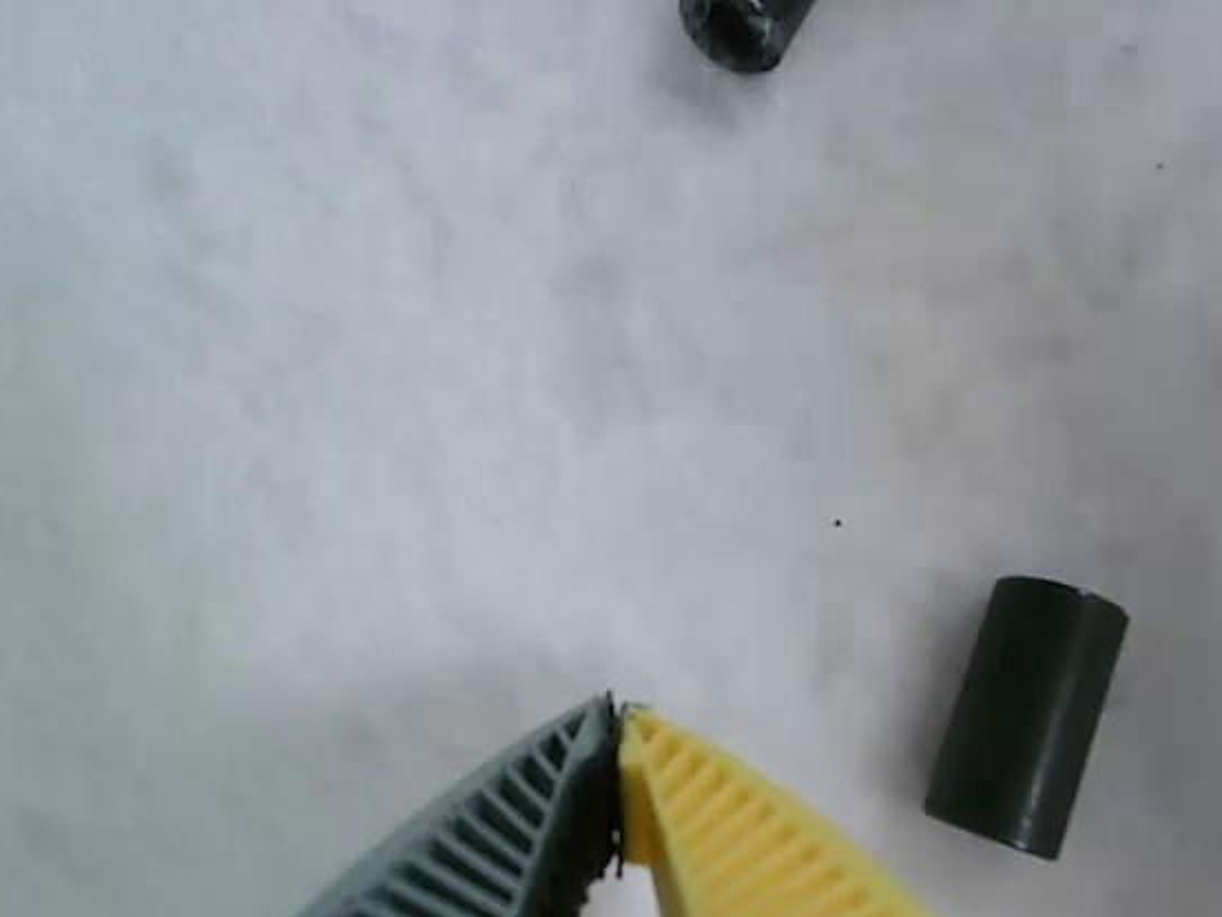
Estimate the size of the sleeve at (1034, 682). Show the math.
Physical span ≈ 3.4 cm
Edge pixels: (987, 837), (1065, 585)
Apparent span = √((1065 − 987)² + (837 − 585)²) = 264 px
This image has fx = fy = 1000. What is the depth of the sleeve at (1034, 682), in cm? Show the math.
Depth = focal length × physical span ÷ apparent span = 1000 × 3.4 ÷ 264 = 12.9 cm
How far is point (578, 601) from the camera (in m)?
0.145
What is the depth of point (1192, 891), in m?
0.136
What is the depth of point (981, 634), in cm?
13.6
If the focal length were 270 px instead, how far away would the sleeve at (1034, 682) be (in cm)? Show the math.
Depth = focal length × physical span ÷ apparent span = 270 × 3.4 ÷ 264 = 3.5 cm
